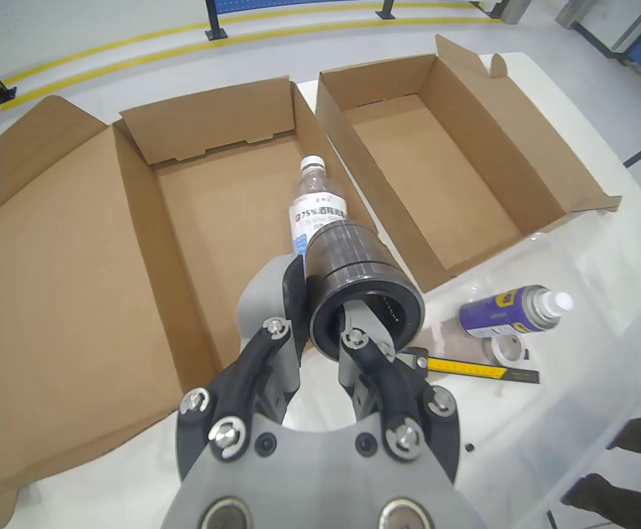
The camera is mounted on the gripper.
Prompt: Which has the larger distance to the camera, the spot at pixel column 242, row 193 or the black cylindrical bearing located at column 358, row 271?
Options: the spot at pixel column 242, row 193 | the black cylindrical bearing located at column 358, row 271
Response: the spot at pixel column 242, row 193

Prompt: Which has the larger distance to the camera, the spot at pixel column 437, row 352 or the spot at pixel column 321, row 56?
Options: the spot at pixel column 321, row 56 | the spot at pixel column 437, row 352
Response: the spot at pixel column 321, row 56

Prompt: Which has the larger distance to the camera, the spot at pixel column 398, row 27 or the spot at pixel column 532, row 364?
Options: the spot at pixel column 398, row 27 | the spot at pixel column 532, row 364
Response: the spot at pixel column 398, row 27

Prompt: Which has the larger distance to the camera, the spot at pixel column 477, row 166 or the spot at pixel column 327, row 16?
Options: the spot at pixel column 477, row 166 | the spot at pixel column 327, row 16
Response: the spot at pixel column 327, row 16

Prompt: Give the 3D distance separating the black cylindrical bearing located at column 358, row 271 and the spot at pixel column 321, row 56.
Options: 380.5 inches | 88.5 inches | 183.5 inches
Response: 88.5 inches

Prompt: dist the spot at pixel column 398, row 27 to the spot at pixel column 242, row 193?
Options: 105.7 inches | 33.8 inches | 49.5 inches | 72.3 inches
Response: 105.7 inches

